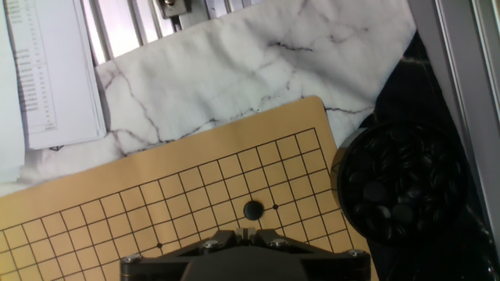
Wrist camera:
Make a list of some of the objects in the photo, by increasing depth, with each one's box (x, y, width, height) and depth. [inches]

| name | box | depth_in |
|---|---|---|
| black round bowl | [337, 121, 133, 126] | 14.0 |
| white paper sheet | [0, 2, 25, 180] | 14.9 |
| white paper sheet | [5, 0, 100, 149] | 15.1 |
| wooden go board | [0, 98, 369, 183] | 15.4 |

